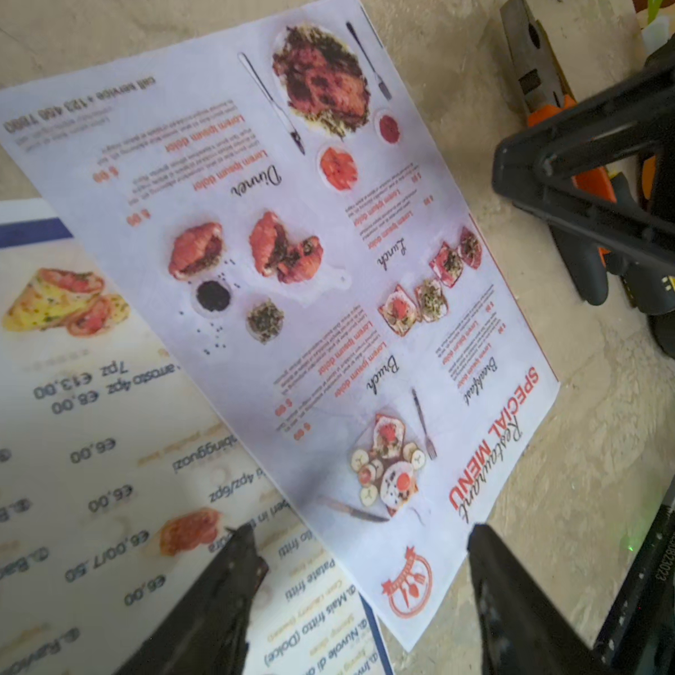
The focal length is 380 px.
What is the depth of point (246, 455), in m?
0.119
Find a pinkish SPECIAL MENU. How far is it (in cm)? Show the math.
Location: (234, 162)
Opposite edges: (162, 49), (444, 595)
Apparent size = √((444 - 162)² + (595 - 49)²) = 615 px
True size ≈ 20.9 cm
Distance = focal length × true size / apparent size = 380 × 20.9 / 615 = 12.9 cm
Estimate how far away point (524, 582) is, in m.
0.075
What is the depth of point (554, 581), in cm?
19.2
